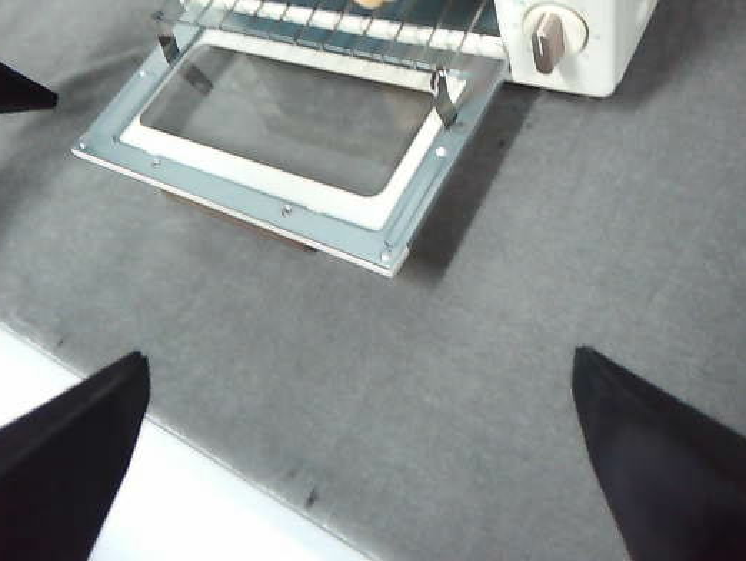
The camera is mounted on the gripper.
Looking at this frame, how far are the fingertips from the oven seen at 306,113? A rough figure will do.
40 cm.
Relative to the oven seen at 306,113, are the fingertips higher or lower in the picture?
Lower.
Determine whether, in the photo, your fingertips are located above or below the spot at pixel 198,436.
Above.
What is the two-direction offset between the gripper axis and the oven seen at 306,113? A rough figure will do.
Left by 4 cm and down by 4 cm.
